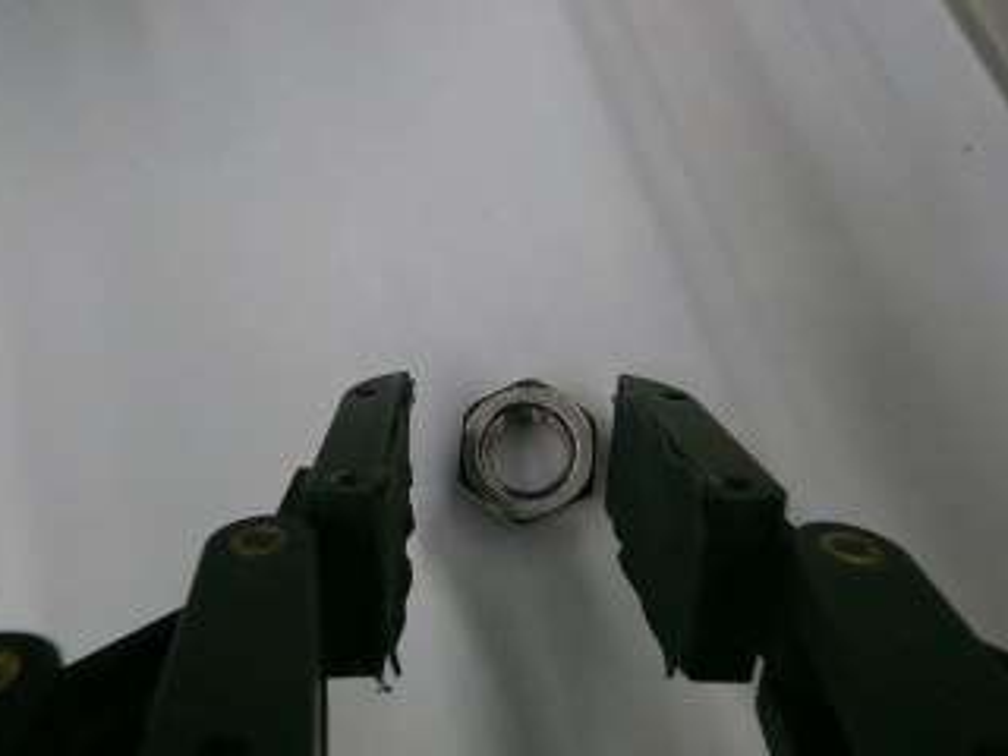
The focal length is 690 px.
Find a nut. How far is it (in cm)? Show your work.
Pixel: (530, 401)
Edge pixels: (461, 452), (593, 452)
Size in the image = 593 - 461 = 132 px
Real size: about 2.0 cm
Depth = focal length * real size / size in the image = 690 * 2.0 / 132 = 10.5 cm
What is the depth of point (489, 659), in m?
0.112
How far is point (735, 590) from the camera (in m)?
0.068
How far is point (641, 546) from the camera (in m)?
0.084
